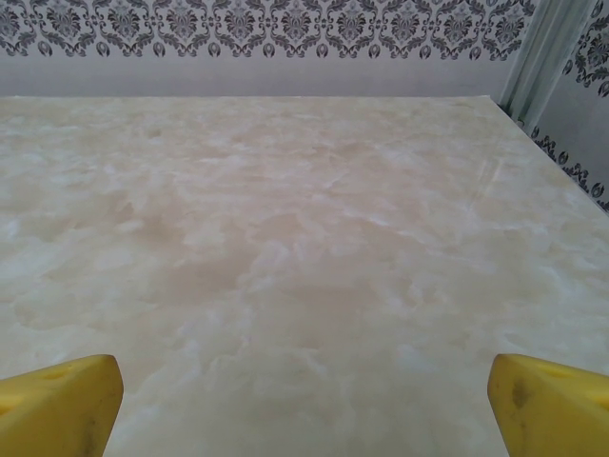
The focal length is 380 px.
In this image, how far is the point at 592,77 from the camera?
1.245ft

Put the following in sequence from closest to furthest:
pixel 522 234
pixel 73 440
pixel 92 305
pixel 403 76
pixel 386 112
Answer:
pixel 73 440
pixel 92 305
pixel 522 234
pixel 386 112
pixel 403 76

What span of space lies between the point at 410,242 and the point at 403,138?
146 millimetres

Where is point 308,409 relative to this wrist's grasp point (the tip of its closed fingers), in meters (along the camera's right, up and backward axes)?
(0.001, -0.048, -0.082)

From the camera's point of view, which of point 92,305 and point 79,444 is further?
point 92,305

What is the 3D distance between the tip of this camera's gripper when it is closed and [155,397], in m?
0.117

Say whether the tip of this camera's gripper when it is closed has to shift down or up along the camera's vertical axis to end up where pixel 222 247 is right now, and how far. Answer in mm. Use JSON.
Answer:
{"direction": "up", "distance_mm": 26}

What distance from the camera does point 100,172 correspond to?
30.6 centimetres

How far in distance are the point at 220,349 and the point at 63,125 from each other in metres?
0.303

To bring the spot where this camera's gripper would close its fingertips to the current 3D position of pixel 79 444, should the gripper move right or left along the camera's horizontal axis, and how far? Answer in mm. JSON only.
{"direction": "left", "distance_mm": 47}

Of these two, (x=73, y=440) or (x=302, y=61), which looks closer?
(x=73, y=440)

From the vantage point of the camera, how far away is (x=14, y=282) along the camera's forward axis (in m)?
0.222

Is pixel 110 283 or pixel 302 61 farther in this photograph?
pixel 302 61

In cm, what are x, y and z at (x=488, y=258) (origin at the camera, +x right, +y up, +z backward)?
(12.4, -1.7, -25.1)

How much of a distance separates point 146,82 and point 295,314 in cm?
35.1

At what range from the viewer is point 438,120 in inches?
15.59

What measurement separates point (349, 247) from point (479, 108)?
28.3cm

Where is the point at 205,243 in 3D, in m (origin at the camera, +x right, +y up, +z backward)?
(-0.067, -0.007, -0.252)

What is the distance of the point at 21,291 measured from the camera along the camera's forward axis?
0.713 feet

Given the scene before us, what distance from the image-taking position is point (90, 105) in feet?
1.296

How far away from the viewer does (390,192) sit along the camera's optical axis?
30.0cm

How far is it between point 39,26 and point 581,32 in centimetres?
56.5

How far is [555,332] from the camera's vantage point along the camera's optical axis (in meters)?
0.210

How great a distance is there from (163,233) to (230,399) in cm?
12.8

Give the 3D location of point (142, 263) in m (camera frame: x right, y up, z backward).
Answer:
(-0.103, -0.019, -0.237)

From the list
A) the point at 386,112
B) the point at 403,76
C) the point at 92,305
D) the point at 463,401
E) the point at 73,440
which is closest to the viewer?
the point at 73,440

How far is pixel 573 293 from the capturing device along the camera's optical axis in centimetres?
23.1
